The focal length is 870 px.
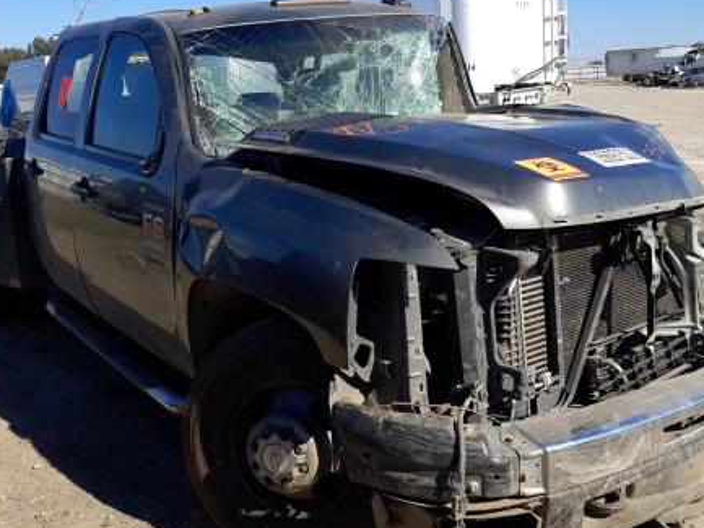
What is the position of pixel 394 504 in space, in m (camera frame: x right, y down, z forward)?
(0.13, 0.76, 2.71)

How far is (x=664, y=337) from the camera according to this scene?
3.26m

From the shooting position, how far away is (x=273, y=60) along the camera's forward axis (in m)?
4.07

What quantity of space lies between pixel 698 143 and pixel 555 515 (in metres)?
16.3

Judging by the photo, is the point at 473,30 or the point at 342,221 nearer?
the point at 342,221

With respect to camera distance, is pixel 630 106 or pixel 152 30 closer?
pixel 152 30

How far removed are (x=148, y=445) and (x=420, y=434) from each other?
2.36 m

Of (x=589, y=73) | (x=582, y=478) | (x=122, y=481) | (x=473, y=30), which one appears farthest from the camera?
(x=589, y=73)

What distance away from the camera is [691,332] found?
3.31 m

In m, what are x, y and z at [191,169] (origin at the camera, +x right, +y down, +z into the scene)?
(-0.65, -0.38, 3.58)

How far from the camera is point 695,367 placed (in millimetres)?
3301

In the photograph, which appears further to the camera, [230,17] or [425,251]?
[230,17]

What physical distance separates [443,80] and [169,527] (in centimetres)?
263

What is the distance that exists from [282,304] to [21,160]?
3.59m

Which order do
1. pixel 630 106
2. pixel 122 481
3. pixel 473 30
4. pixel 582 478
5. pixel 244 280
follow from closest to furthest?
pixel 582 478
pixel 244 280
pixel 122 481
pixel 473 30
pixel 630 106

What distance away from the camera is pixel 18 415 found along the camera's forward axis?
5.10m

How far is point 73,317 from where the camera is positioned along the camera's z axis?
5221 millimetres

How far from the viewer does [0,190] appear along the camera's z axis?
576cm

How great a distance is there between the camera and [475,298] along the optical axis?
9.07ft

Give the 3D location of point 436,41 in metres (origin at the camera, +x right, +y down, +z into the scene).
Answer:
(0.46, -1.21, 4.74)

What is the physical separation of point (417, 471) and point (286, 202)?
3.42 feet

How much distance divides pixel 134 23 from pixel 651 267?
274 centimetres

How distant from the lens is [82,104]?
4.77 m
